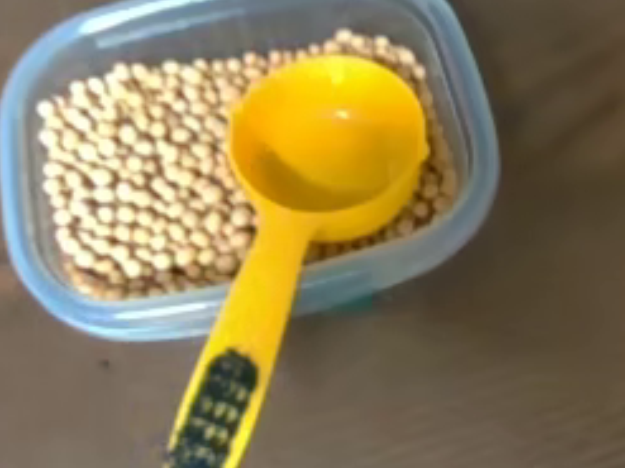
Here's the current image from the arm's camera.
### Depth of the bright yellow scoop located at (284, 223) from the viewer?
~10.0 in.

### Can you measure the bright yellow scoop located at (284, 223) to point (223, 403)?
~2.2 in.

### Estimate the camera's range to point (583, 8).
~14.1 in.

